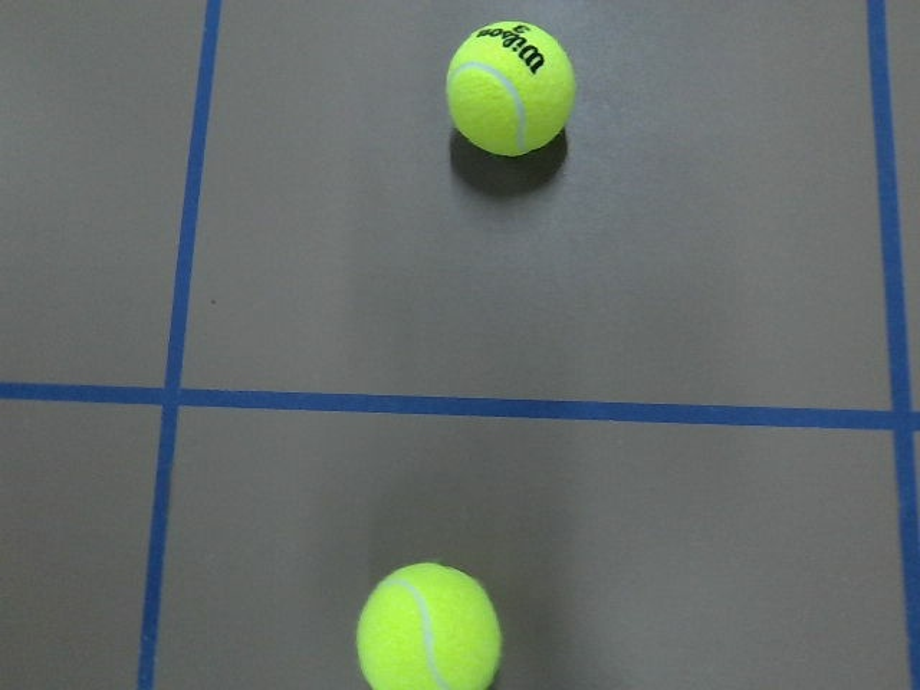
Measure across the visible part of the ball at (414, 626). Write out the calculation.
Actual span ≈ 6.6 cm
Edges: (358, 626), (498, 626)
Span in pixels = 498 - 358 = 140 px
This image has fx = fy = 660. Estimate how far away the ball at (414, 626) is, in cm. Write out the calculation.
Depth = focal length · actual span / span in pixels = 660 · 6.6 / 140 = 31.1 cm
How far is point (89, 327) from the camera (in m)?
0.405
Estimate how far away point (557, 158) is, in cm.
38.7
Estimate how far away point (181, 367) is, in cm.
39.5
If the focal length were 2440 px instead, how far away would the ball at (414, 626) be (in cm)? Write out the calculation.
Depth = focal length · actual span / span in pixels = 2440 · 6.6 / 140 = 115.0 cm
